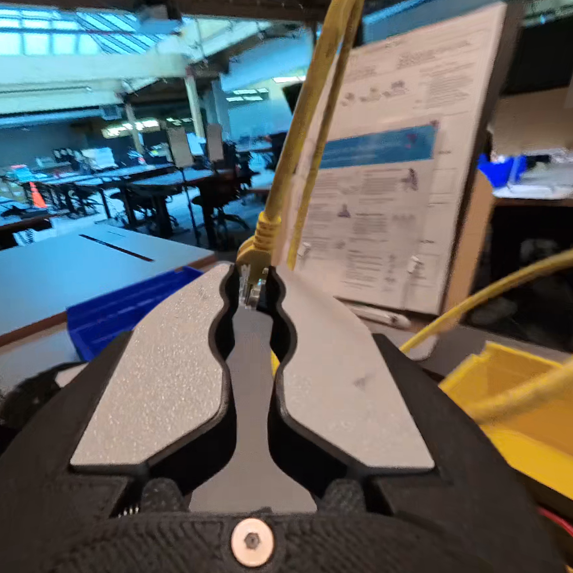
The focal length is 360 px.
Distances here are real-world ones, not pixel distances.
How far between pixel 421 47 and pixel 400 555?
691 millimetres

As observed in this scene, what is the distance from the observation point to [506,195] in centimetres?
151.1

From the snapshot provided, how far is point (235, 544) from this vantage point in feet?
0.161

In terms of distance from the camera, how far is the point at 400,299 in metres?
0.529

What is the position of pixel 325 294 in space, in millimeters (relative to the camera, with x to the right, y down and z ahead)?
(11, 3, 112)

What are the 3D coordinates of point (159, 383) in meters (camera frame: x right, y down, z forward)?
(-0.029, 0.022, 0.076)

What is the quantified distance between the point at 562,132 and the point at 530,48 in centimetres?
31.8

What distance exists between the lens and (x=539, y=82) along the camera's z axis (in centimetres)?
138.3

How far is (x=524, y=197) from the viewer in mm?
1475

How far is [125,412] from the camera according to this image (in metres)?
0.069

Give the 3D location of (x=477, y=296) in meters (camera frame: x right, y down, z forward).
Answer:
(0.189, 0.011, 0.381)

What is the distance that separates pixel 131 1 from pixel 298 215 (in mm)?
6487

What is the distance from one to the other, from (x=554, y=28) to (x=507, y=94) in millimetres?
215

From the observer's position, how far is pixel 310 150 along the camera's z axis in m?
0.542

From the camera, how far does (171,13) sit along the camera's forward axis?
15.496 ft

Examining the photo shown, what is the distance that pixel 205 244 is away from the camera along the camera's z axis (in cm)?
388.6
